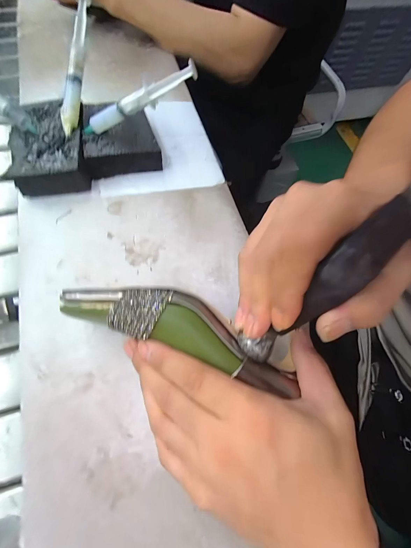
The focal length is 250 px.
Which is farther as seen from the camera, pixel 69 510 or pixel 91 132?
pixel 91 132

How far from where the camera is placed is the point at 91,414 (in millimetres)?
210

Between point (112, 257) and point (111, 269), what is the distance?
1.5 cm

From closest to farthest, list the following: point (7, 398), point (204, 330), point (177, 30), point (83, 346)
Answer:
point (204, 330)
point (83, 346)
point (7, 398)
point (177, 30)

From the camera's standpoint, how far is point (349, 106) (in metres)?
1.334

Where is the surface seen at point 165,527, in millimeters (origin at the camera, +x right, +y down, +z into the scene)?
(-30, 188, 185)

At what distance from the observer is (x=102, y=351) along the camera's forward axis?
0.759 feet

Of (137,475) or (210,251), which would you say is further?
(210,251)

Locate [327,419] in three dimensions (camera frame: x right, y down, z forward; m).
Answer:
(0.075, 0.089, 0.152)

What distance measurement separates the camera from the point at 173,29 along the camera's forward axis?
41.0 centimetres

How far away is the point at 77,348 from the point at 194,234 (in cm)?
16.5

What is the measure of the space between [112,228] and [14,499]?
10.72 inches

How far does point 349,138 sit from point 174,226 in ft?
5.593

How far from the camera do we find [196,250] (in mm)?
281

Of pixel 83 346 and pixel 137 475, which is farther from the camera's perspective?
pixel 83 346

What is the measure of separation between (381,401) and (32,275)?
418mm

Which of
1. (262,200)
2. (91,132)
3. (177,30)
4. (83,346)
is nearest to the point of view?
(83,346)

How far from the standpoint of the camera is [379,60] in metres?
1.160

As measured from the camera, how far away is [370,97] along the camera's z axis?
1316mm

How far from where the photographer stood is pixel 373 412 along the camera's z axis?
30.3 centimetres

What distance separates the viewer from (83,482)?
19.1 cm

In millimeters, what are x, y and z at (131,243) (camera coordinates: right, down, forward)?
(-83, -35, 281)

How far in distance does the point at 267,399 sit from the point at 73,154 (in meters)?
0.309
